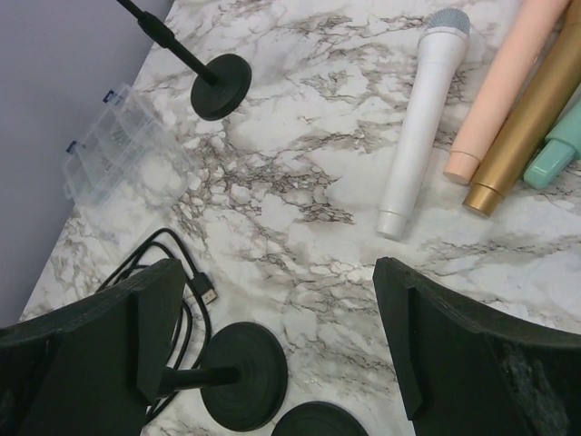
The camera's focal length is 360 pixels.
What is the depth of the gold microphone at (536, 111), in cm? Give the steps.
True span ≈ 3.3 cm
Edge pixels: (519, 101), (555, 122)
Span in the image = √((555 − 519)² + (122 − 101)²) = 42 px
Depth = focal length × true span / span in the image = 360 × 3.3 / 42 = 28.3 cm
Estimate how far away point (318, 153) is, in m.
0.43
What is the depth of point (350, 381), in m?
0.33
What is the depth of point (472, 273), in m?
0.31
